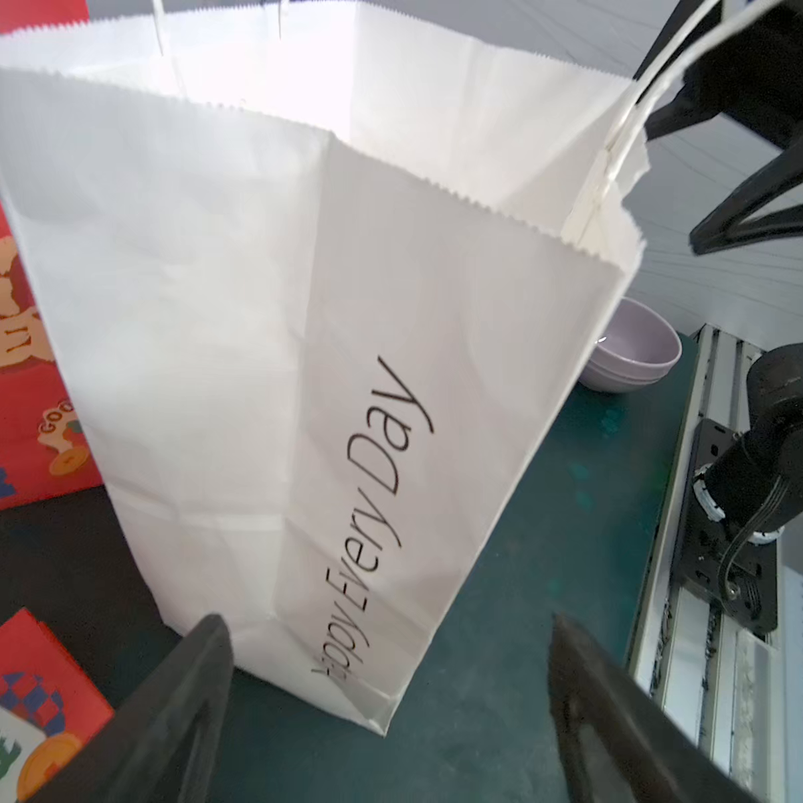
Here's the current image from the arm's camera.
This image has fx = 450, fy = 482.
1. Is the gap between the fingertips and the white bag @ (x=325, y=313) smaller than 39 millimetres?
No.
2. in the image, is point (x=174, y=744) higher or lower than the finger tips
Lower.
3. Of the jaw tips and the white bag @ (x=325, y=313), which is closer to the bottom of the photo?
The jaw tips.
